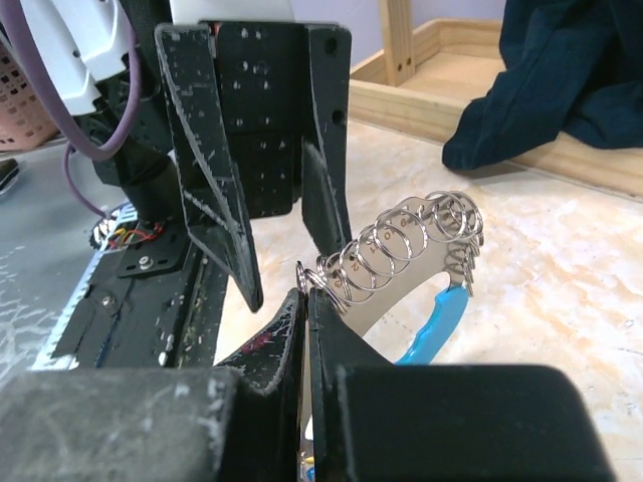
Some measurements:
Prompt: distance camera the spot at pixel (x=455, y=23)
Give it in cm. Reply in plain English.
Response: The spot at pixel (x=455, y=23) sits 58 cm from the camera.

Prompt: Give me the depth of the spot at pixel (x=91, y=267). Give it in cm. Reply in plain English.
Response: The distance from the camera to the spot at pixel (x=91, y=267) is 42 cm.

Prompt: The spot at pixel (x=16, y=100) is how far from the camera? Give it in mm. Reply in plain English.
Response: The spot at pixel (x=16, y=100) appears at a camera distance of 703 mm.

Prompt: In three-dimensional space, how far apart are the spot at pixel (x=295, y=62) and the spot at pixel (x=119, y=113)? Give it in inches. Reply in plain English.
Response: The spot at pixel (x=119, y=113) lies at a distance from the spot at pixel (x=295, y=62) of about 7 in.

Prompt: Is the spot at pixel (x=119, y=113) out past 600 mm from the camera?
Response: No.

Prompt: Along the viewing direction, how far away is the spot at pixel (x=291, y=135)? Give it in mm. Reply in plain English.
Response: The range from the camera to the spot at pixel (x=291, y=135) is 206 mm.

